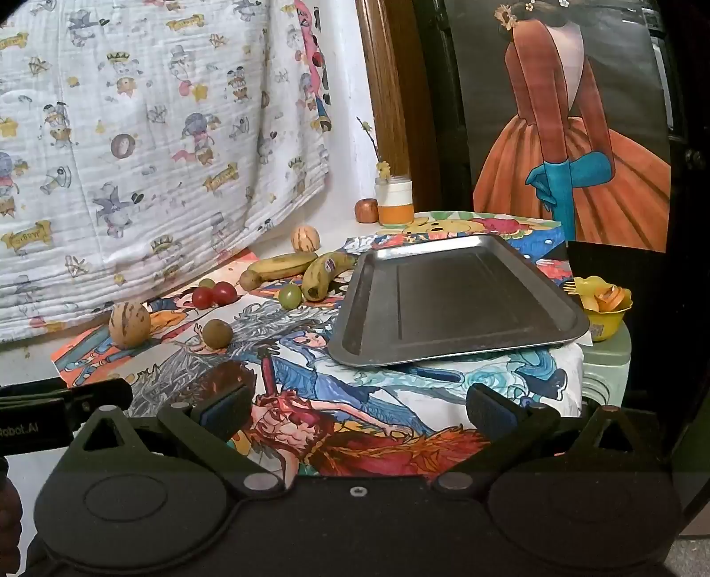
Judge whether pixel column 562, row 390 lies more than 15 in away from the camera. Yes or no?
No
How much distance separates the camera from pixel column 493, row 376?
0.203 m
